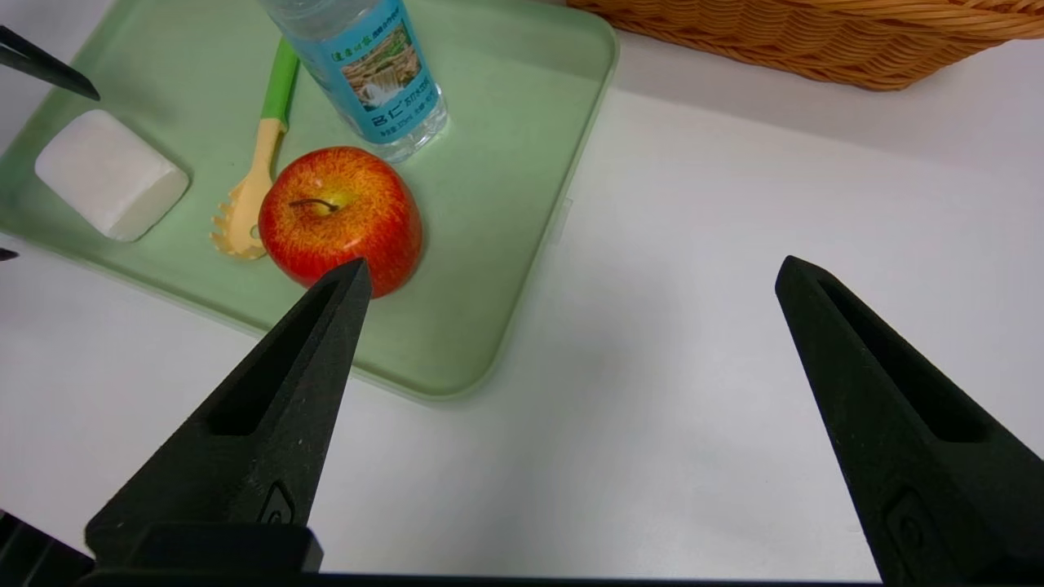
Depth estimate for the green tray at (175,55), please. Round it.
The depth is 39 centimetres.
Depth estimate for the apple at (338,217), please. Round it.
The depth is 25 centimetres.
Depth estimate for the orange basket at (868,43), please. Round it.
The depth is 27 centimetres.
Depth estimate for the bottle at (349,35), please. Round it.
The depth is 24 centimetres.
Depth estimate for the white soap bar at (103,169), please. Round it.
The depth is 33 centimetres.
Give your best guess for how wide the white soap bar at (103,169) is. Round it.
About 6 centimetres, judging by the image.
